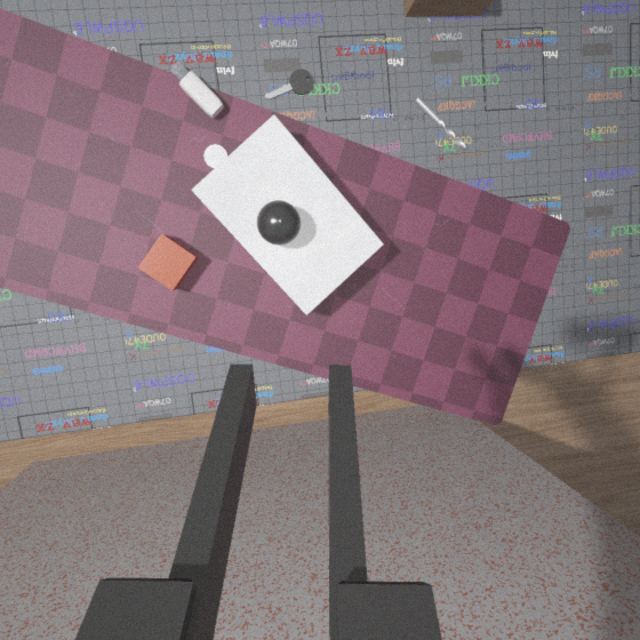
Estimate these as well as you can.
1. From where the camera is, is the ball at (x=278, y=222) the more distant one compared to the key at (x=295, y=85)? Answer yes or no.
No
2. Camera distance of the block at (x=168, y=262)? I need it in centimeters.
43.0 centimeters from the camera.
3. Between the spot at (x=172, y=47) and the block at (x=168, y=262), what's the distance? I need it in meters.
They're about 0.209 meters apart.
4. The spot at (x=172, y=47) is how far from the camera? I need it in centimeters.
Estimated at 42.9 centimeters.
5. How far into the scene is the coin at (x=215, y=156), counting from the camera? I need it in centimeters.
I'd say 44.4 centimeters.
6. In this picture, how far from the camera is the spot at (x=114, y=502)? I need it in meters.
It's roughly 0.939 meters from the lens.
